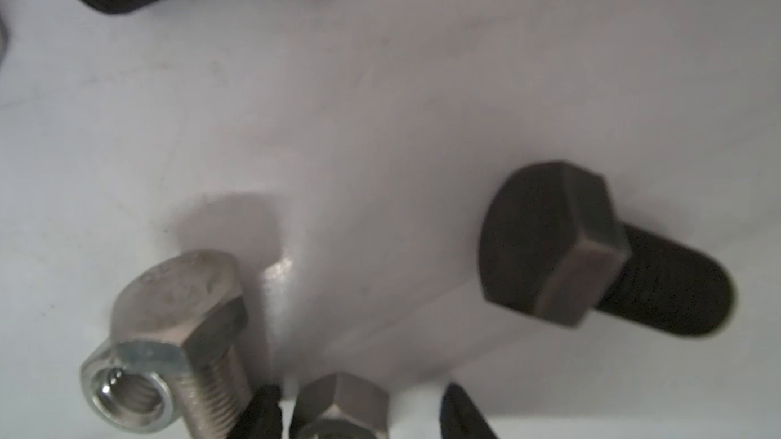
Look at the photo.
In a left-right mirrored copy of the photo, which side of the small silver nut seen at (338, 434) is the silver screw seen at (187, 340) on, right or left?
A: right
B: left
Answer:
A
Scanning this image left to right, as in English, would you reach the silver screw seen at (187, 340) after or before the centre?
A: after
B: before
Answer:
B
